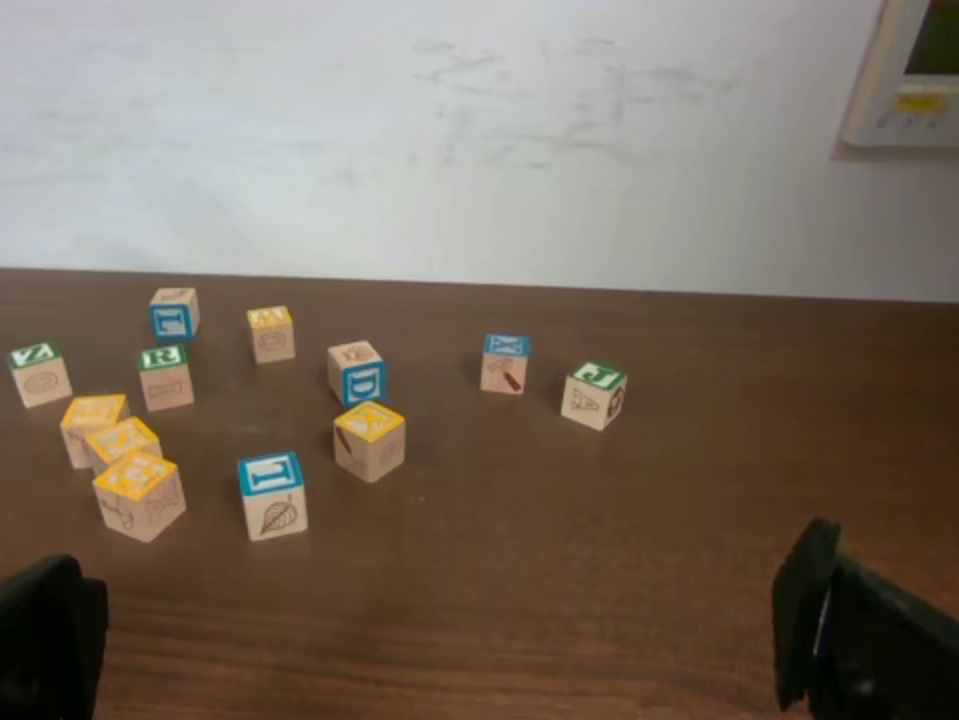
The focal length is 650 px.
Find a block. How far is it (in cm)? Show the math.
Position in the image: (272, 479)
Edges: (266, 457), (281, 534)
Apparent size = √((281 - 266)² + (534 - 457)²) = 78 px
Physical size ≈ 4.0 cm
Depth = focal length · physical size / apparent size = 650 · 4.0 / 78 = 33.3 cm
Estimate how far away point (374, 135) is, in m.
0.563
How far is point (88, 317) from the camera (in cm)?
55.5
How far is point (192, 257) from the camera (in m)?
0.632
